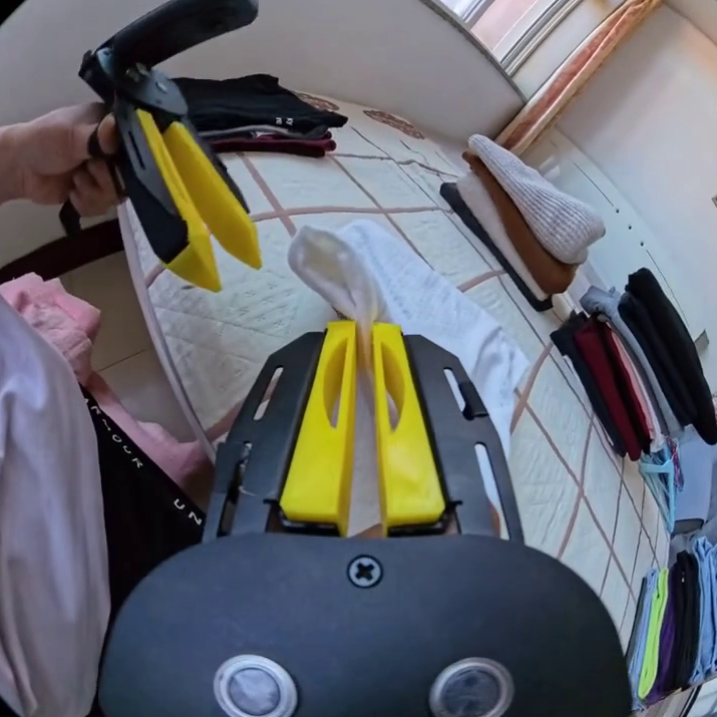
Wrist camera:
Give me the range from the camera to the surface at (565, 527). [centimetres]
29.0 centimetres from the camera.

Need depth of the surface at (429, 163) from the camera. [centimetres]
Around 71.6 centimetres.

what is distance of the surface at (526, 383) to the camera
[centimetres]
Estimated at 39.4 centimetres.

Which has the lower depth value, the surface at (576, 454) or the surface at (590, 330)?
The surface at (576, 454).

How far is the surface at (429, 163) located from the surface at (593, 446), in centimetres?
approx 85.2 centimetres

